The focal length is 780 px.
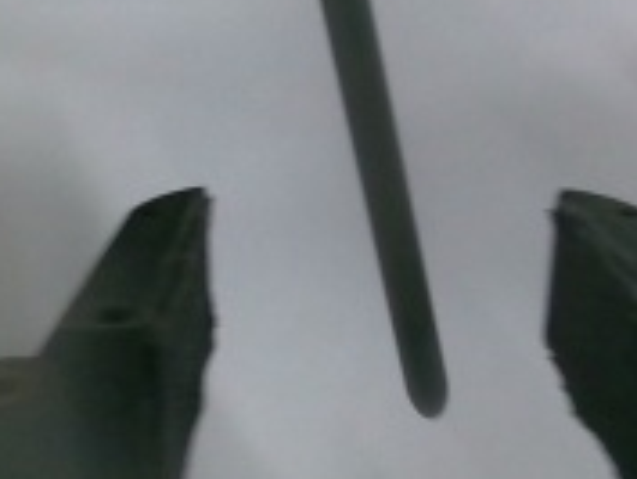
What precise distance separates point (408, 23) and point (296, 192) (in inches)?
4.39

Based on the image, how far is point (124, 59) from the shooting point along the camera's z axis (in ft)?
1.117

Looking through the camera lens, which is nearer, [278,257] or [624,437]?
[624,437]

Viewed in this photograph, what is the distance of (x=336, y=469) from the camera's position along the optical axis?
7.25 inches

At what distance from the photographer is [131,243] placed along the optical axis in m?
0.089

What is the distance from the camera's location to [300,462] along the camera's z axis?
0.187 metres

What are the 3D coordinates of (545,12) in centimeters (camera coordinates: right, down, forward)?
(9.3, -9.3, 31.5)

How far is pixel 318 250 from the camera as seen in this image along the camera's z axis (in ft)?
0.776

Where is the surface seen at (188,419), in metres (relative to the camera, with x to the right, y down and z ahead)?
(-0.014, 0.020, 0.086)

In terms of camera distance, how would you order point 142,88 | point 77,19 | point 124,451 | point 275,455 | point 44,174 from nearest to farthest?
point 124,451 < point 275,455 < point 44,174 < point 142,88 < point 77,19

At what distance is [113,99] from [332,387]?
6.83 inches

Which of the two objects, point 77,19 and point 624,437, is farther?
point 77,19

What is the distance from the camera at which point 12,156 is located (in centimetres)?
29.9

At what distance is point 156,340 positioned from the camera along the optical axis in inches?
2.88

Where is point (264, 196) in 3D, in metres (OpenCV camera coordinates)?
(-0.018, -0.015, 0.259)

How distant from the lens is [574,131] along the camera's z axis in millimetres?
259

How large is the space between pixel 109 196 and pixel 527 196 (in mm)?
140

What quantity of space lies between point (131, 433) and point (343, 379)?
0.129 metres

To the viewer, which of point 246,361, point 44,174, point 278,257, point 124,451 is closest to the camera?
point 124,451

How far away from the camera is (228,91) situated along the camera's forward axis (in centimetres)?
30.8

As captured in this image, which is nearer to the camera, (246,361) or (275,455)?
(275,455)

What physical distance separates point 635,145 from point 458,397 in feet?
0.362
